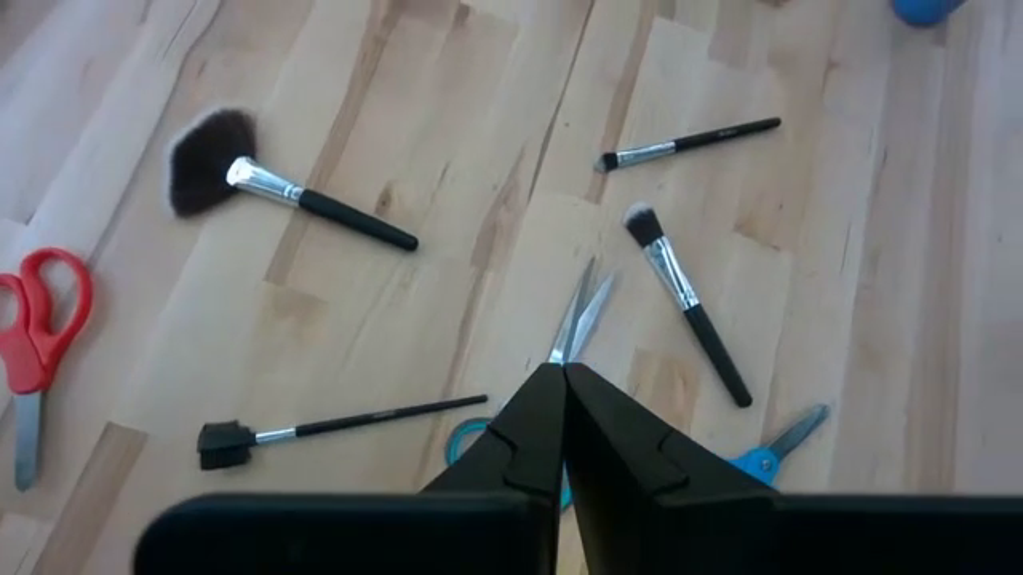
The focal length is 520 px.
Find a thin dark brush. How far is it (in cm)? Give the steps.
Pixel: (211, 144)
Endpoints: (211, 114), (211, 206)
Span in pixels = 206 - 114 = 92 px
Real span ≈ 5.6 cm
Depth = focal length · real span / span in pixels = 520 · 5.6 / 92 = 31.7 cm
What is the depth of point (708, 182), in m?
0.341
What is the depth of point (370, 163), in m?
0.318
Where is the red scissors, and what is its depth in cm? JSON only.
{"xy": [34, 348], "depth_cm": 26.8}
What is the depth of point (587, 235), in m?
0.323
